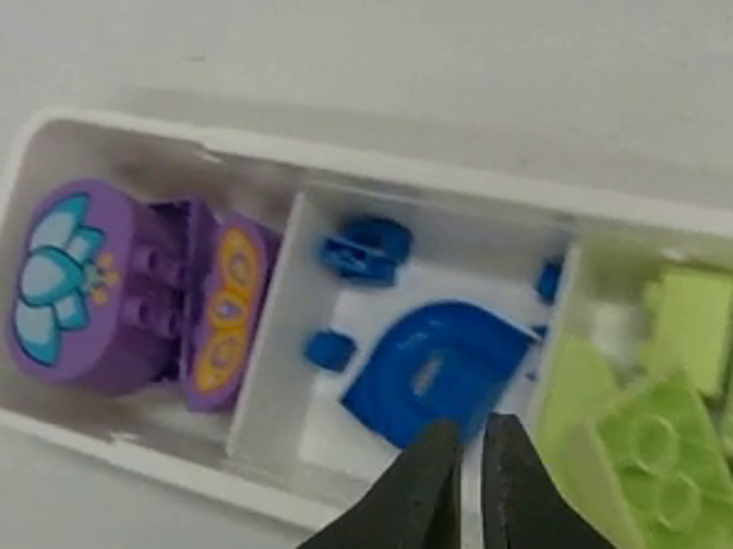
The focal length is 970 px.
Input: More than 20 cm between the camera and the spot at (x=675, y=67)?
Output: Yes.
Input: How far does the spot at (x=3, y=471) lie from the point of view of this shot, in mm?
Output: About 373 mm.
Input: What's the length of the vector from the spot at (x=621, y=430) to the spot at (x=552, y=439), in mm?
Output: About 31 mm.
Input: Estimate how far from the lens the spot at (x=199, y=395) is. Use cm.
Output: About 29.8 cm.
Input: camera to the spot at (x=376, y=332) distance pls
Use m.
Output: About 0.313 m.
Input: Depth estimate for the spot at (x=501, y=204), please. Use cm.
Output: About 24.6 cm.
